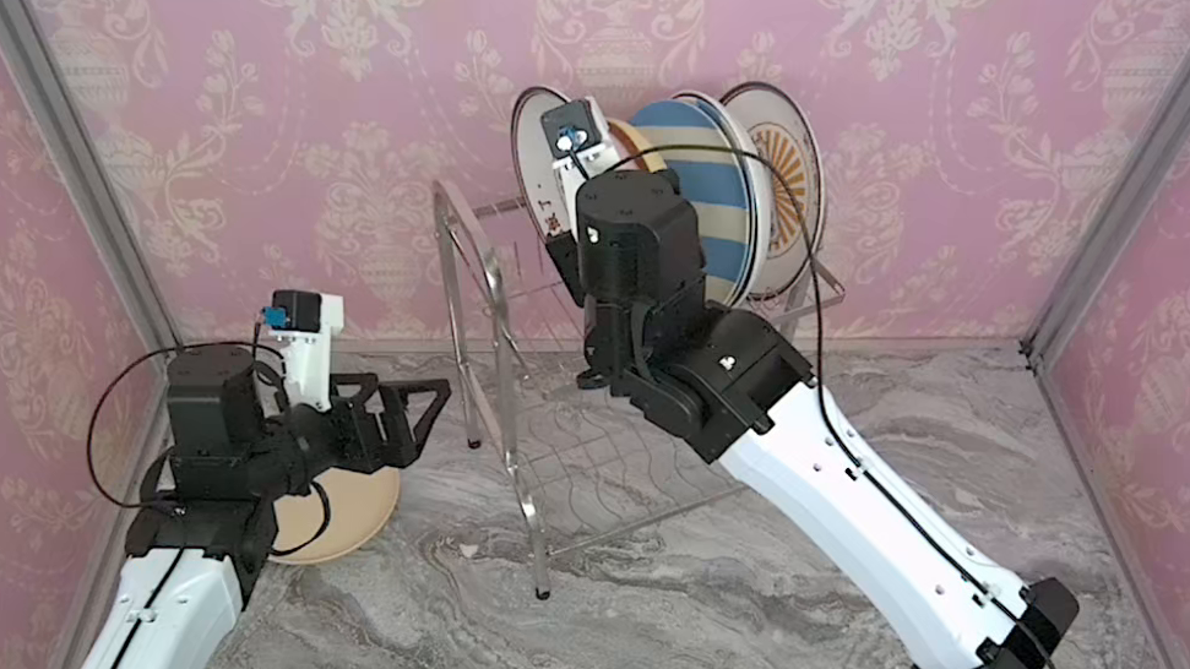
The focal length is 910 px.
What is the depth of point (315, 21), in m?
0.929
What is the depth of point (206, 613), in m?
0.554
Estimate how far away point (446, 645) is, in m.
0.962
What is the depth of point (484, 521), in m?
1.058
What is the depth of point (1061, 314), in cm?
119.8
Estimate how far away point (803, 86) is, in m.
0.980
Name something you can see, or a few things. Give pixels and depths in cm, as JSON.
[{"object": "cream plate", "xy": [326, 520], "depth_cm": 73.5}]
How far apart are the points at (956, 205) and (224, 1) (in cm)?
85.0
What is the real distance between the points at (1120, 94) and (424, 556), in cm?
91.4
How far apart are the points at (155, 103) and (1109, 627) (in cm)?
117.8
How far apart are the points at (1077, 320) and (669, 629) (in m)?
0.704
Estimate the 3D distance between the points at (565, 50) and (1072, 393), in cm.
81.1
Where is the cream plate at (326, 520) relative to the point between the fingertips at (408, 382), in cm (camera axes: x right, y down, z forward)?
-5.6, 11.4, -6.6
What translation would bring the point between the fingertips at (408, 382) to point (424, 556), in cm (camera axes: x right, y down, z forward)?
-2.0, 18.5, 23.4
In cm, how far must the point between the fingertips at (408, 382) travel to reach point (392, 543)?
29.9
